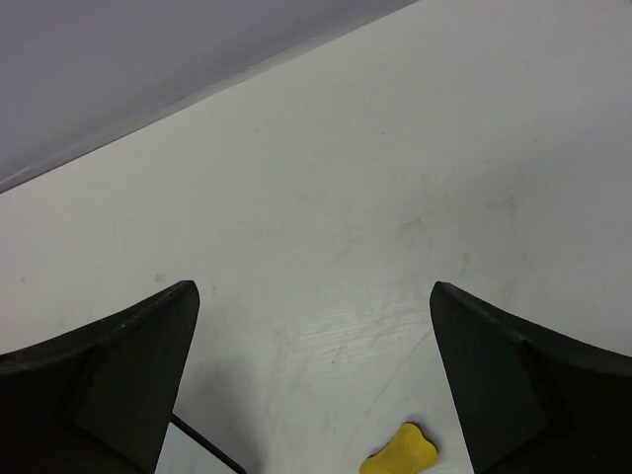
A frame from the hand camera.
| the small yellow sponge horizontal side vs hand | Right. |
